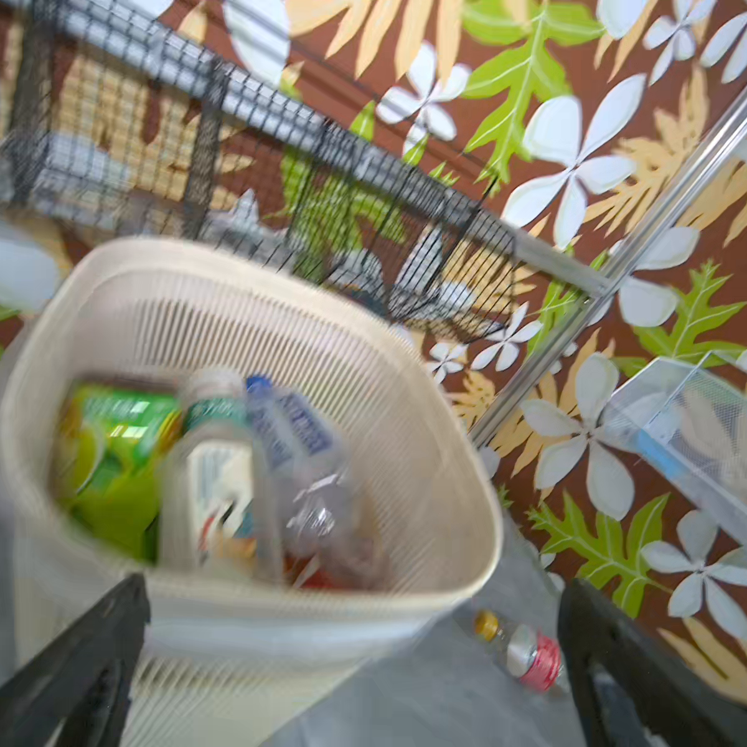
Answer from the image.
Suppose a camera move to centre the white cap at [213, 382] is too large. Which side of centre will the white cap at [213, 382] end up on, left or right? right
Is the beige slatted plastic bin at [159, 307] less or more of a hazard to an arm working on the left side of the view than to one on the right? more
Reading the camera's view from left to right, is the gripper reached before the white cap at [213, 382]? no
